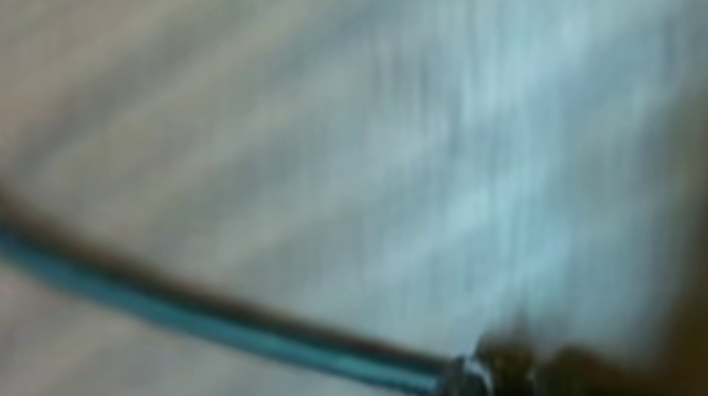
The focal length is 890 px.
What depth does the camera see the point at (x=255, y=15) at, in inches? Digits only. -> 4.3
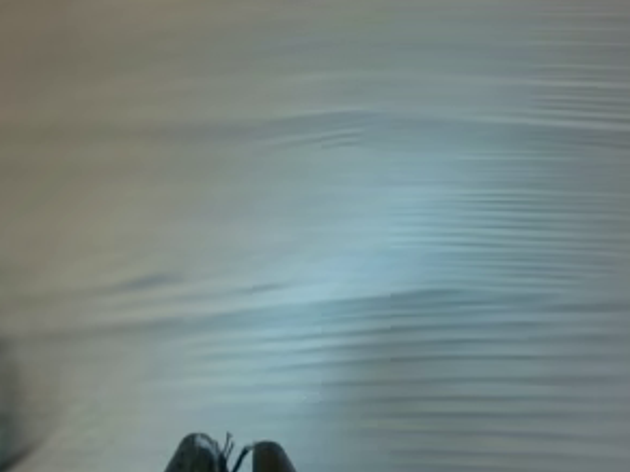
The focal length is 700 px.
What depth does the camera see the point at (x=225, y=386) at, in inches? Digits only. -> 15.7
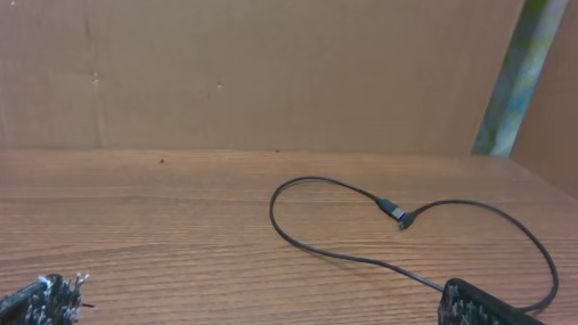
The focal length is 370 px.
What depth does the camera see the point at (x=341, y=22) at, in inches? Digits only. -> 22.9
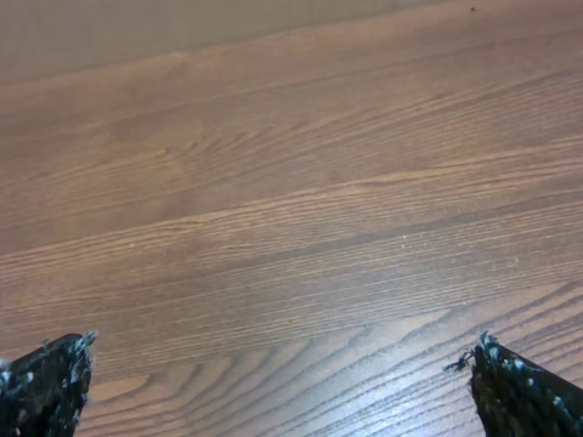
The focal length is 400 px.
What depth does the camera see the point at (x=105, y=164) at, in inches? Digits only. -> 19.2
